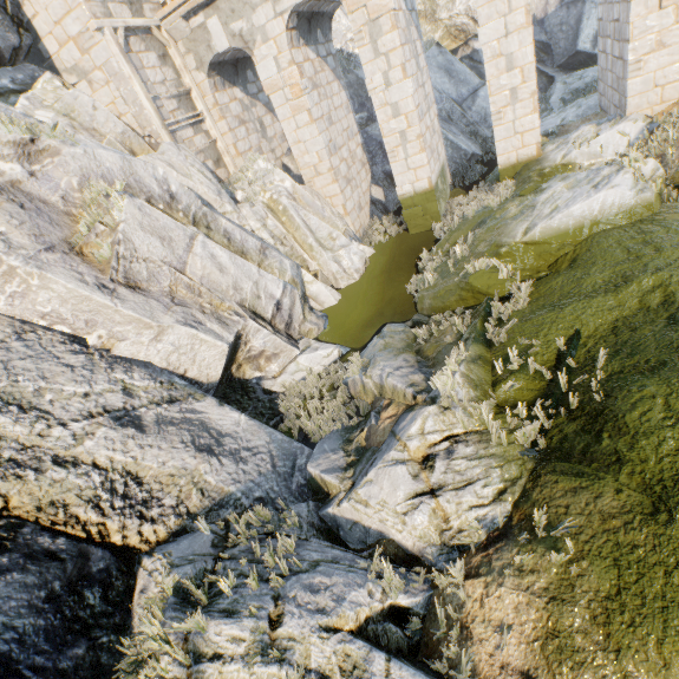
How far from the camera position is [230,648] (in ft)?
10.9

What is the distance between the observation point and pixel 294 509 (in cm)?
550

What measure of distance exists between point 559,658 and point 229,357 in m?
6.80

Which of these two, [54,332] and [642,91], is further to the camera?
[642,91]

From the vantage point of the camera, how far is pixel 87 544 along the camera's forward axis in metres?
4.35

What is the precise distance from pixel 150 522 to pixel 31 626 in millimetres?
1534

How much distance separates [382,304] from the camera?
1041 centimetres

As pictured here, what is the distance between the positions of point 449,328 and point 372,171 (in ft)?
36.2

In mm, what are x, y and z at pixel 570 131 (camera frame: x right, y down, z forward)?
(7416, -6636, 12436)

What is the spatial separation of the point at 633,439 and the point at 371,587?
3.25 m

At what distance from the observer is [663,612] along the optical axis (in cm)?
308

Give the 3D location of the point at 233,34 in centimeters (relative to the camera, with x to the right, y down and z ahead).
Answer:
(-306, -873, 1122)

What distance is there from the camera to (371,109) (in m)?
17.0

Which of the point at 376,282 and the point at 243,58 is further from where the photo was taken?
the point at 243,58

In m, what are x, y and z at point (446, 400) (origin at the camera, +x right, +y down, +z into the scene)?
(1.50, 0.86, 5.24)

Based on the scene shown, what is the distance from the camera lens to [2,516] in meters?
4.24

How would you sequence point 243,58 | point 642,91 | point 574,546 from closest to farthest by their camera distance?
point 574,546, point 642,91, point 243,58

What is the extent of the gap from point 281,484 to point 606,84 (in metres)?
14.1

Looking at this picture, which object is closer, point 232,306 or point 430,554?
point 430,554

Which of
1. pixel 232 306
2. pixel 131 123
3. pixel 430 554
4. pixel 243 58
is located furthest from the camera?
pixel 243 58

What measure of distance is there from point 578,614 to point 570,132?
45.3ft

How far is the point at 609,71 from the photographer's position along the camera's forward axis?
35.5 ft

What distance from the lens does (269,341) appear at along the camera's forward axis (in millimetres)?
8707
